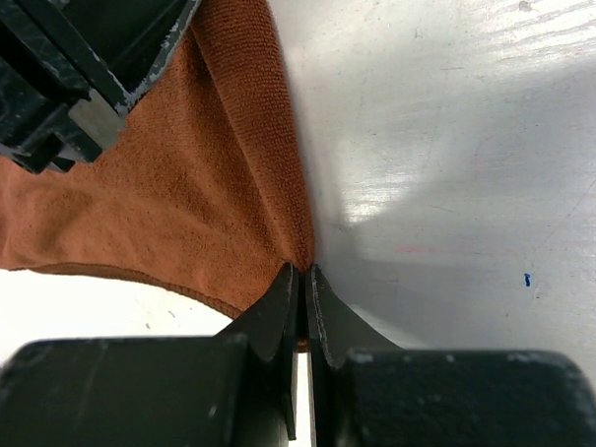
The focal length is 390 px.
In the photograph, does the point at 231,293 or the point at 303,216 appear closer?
the point at 303,216

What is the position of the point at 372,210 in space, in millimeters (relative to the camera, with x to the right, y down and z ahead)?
(26, -5, 132)

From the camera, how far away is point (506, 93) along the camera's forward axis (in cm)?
10.0

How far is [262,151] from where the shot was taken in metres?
0.136

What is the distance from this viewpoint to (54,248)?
0.238 m

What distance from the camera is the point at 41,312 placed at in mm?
340

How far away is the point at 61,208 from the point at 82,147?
0.179m

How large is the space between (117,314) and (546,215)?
0.829 feet

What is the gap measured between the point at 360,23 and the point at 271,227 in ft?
0.248

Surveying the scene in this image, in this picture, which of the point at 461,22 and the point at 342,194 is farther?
the point at 342,194

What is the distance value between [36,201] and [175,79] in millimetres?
135

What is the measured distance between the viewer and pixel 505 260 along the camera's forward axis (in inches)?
4.41

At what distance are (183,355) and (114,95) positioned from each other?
0.068m

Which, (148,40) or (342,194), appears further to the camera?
(342,194)

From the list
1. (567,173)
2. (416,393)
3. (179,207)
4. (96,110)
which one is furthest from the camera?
(179,207)

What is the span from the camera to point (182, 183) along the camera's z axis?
0.166 metres

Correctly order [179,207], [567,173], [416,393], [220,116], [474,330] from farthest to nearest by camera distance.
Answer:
[179,207] → [220,116] → [474,330] → [567,173] → [416,393]

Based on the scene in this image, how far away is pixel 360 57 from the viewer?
119 millimetres

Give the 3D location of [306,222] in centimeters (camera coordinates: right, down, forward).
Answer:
(0.3, -0.1, 14.0)

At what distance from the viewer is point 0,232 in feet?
0.859

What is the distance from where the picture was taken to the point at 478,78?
103 millimetres

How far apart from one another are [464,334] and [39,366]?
0.403 feet

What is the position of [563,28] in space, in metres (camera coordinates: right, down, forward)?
(0.063, -0.046, 0.090)
